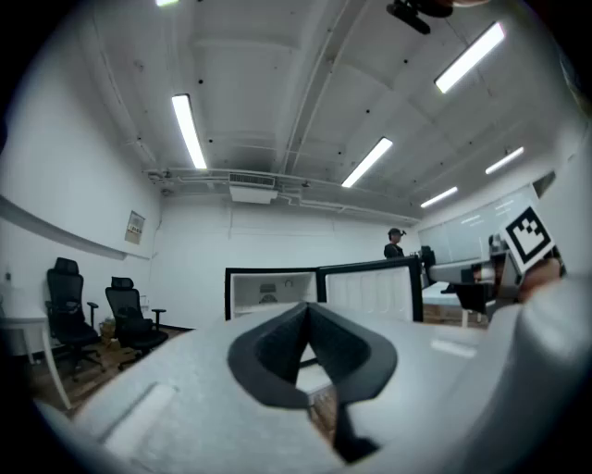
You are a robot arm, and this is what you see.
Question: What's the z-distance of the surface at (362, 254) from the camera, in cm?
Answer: 380.2 centimeters.

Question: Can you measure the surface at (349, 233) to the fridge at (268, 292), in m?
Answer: 3.467 meters.

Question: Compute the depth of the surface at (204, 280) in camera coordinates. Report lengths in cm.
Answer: 251.3 centimeters.

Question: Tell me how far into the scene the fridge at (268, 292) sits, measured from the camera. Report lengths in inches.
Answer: 29.1 inches.

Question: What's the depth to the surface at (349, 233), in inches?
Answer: 150.1 inches.

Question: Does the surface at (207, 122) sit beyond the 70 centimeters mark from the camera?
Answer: Yes.

